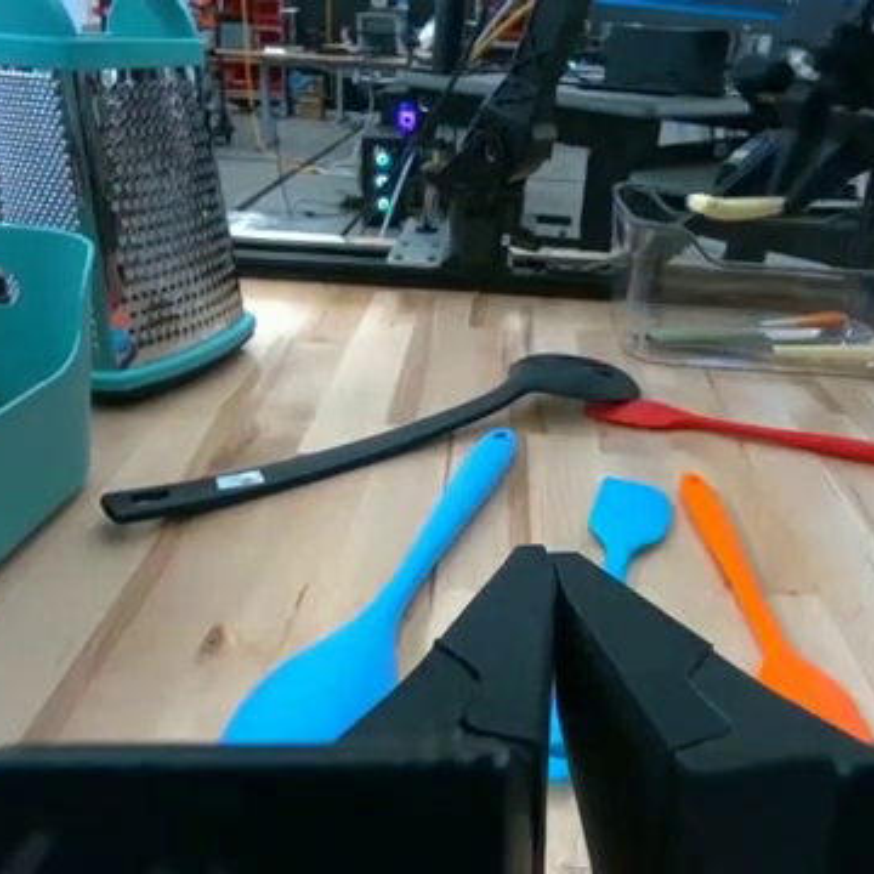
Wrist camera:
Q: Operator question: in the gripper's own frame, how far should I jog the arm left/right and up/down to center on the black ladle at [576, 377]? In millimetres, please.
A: right 52 millimetres; down 78 millimetres
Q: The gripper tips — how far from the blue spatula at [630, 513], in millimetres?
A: approx. 299 millimetres
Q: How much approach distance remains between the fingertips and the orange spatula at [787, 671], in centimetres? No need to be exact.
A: approx. 16 centimetres
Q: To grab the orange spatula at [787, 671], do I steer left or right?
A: right
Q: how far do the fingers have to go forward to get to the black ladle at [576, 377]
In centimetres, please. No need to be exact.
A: approx. 40 centimetres
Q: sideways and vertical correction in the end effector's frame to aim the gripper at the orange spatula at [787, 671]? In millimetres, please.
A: right 109 millimetres; down 131 millimetres
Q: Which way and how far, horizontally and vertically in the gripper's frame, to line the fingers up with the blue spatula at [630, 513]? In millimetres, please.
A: right 66 millimetres; down 114 millimetres
